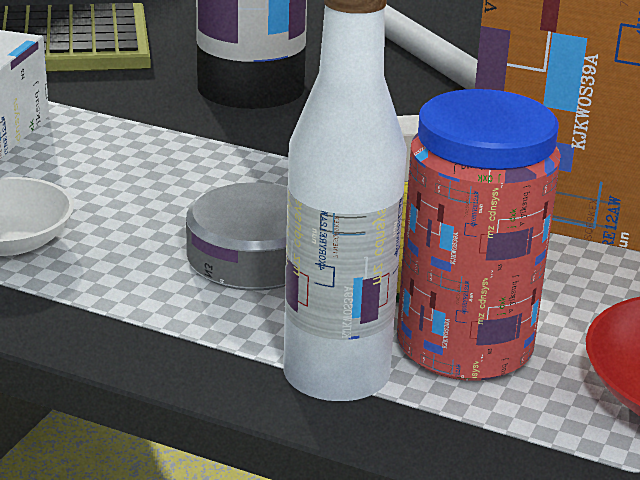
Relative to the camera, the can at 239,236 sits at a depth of 79.2cm.
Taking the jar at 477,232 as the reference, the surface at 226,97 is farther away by 36.5cm.
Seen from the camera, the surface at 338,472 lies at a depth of 67.2cm.
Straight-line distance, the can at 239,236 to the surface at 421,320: 13.5cm.
